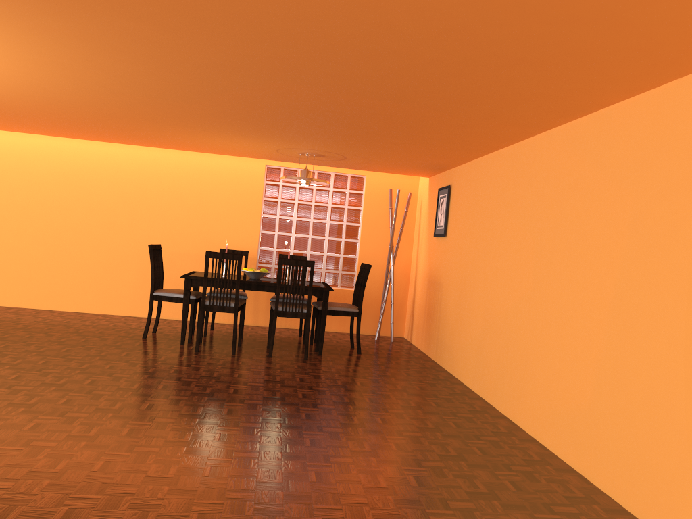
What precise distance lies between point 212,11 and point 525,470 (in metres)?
2.33

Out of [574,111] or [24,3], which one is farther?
[574,111]

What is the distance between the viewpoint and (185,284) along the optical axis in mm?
4909

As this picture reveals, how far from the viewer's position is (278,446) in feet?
9.03

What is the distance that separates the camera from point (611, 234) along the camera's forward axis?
2695mm

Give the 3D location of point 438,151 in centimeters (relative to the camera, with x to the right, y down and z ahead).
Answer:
(70, -81, 450)

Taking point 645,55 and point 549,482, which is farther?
point 549,482

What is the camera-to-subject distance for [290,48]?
2.40 meters

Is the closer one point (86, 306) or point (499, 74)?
point (499, 74)

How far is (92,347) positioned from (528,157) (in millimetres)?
3396

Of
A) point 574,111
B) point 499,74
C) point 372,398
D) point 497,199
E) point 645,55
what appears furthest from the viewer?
point 497,199

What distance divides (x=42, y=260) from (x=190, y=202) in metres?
1.60

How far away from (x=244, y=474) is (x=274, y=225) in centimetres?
419

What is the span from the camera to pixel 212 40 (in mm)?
2395

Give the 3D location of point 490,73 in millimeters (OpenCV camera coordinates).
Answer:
(597, -771, 2481)

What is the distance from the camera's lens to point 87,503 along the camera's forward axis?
202 centimetres

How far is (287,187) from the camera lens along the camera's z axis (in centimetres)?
639

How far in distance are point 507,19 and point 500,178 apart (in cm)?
229

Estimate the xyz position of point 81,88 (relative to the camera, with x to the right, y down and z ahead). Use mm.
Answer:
(-1542, -999, 3493)

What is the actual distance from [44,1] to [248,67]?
34.1 inches

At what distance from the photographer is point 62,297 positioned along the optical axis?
20.2ft

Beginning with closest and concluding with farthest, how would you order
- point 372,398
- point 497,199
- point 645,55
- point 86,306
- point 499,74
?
point 645,55
point 499,74
point 372,398
point 497,199
point 86,306

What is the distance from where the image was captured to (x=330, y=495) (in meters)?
2.27
